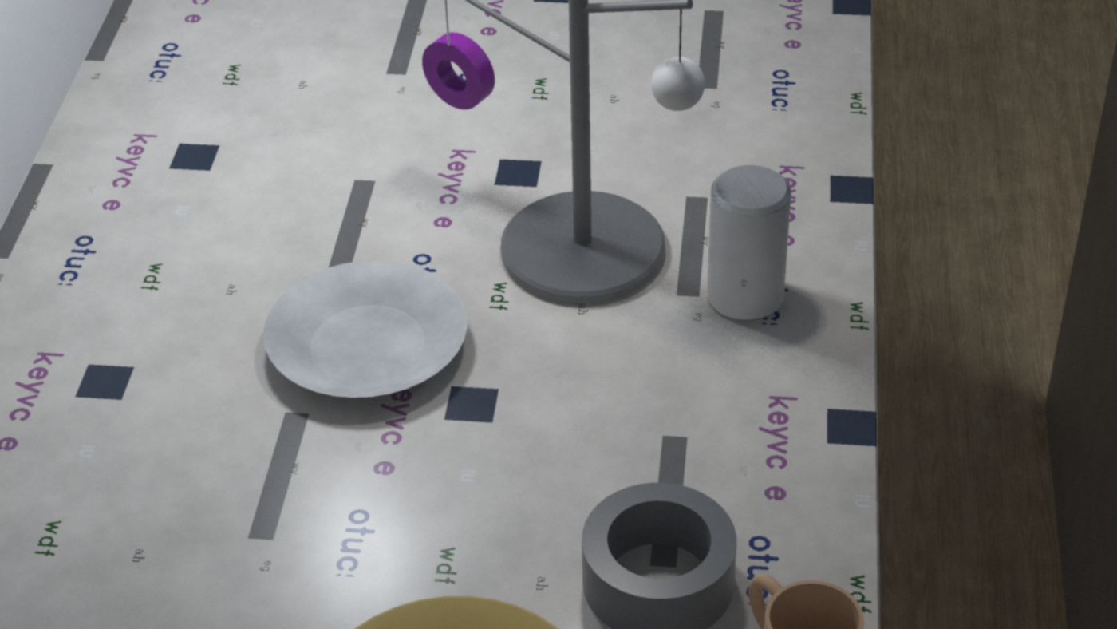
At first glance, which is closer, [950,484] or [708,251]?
[708,251]

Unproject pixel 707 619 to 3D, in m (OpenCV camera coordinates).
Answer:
(0.108, 0.220, 1.454)

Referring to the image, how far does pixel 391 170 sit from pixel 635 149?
230 mm

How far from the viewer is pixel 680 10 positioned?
1547mm

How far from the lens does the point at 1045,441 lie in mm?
2875

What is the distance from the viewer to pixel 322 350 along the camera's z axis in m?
1.687

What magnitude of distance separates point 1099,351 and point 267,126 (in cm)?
113.0

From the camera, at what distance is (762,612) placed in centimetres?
143.3

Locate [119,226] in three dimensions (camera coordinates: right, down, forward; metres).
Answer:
(-0.399, -0.080, 1.824)

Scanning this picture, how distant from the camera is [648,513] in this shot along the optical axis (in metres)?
1.501

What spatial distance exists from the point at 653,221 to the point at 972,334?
1375 millimetres

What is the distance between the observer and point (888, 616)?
2643 mm

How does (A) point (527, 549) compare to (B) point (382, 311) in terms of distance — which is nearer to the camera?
(A) point (527, 549)

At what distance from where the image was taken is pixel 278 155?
6.226ft

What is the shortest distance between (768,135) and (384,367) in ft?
1.535

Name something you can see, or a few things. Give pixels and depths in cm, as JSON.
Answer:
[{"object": "can", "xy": [747, 242], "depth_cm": 164.7}, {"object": "plate", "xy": [365, 329], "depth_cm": 170.6}]

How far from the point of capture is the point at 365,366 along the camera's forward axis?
167.2 cm

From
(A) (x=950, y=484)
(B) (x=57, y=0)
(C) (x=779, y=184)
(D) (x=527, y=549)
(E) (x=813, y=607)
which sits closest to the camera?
(E) (x=813, y=607)
